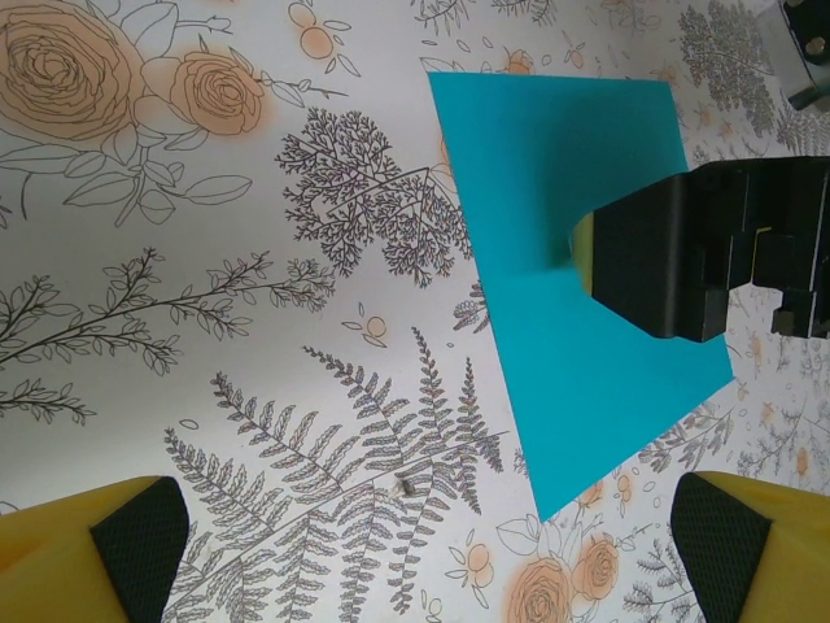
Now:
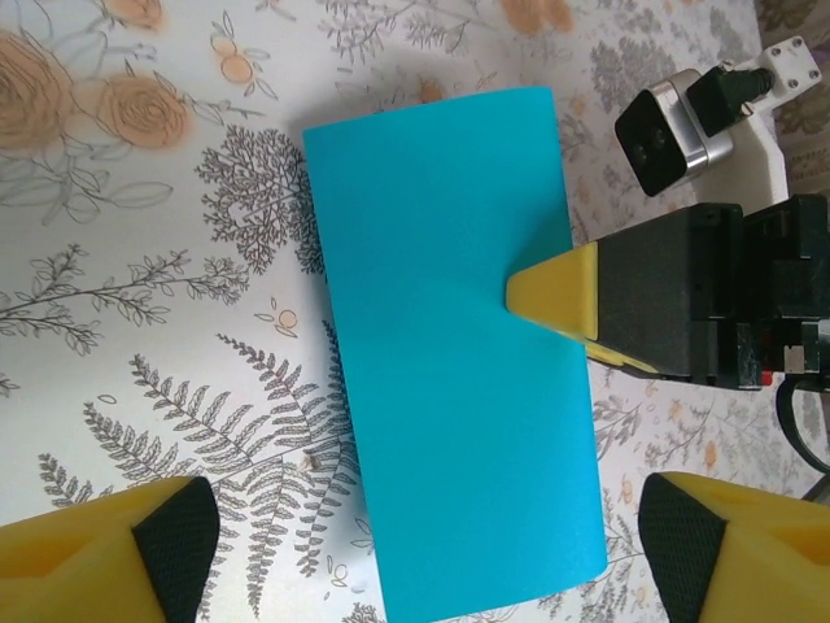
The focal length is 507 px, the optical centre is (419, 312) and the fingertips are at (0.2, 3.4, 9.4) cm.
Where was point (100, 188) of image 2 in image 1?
[175, 183]
